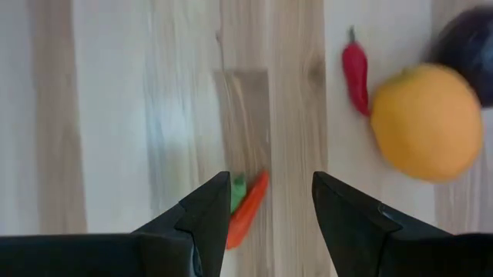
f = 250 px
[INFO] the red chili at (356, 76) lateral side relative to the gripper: Right
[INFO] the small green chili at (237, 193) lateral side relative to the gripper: Left
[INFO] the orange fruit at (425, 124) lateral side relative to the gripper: Right
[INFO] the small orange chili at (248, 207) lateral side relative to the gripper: Left
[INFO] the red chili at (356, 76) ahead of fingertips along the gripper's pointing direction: 0.087 m
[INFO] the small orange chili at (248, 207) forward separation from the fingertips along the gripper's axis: 0.051 m
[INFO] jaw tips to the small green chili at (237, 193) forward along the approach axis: 0.051 m
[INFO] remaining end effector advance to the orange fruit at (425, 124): 0.044 m
